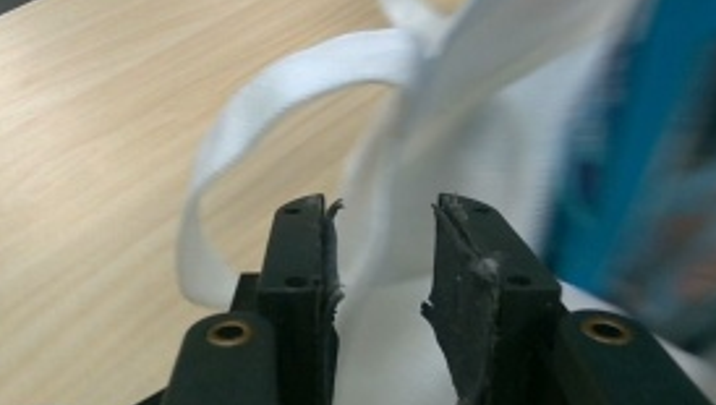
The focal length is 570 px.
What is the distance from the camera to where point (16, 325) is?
0.221 m

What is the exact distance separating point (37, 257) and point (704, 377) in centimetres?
25.6

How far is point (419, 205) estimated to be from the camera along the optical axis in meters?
0.230

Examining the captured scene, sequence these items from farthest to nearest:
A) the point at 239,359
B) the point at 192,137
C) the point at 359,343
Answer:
the point at 192,137, the point at 359,343, the point at 239,359

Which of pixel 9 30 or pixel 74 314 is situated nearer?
pixel 74 314

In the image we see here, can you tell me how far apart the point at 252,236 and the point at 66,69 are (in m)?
0.175

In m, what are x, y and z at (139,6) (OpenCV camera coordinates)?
(-0.142, -0.128, 0.363)

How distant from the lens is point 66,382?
0.205 m

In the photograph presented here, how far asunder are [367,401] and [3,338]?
14.5 centimetres

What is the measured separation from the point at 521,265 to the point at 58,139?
10.77 inches

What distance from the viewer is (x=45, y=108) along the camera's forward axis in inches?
11.96

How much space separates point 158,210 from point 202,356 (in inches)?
7.94

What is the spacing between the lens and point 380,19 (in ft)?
1.118

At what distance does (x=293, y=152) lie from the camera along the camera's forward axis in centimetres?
27.4

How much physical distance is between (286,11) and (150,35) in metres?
0.084

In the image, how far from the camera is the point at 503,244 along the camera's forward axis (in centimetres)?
9.1

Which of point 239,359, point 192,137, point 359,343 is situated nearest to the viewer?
point 239,359

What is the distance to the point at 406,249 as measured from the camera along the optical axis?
22.3 cm

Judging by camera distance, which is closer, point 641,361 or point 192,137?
point 641,361

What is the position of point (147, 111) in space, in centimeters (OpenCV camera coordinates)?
(-11.2, -4.9, 29.8)

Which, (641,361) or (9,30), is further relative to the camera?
(9,30)

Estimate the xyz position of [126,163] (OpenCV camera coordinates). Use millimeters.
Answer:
(-114, -19, 274)

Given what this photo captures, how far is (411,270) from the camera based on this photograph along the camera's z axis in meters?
0.221
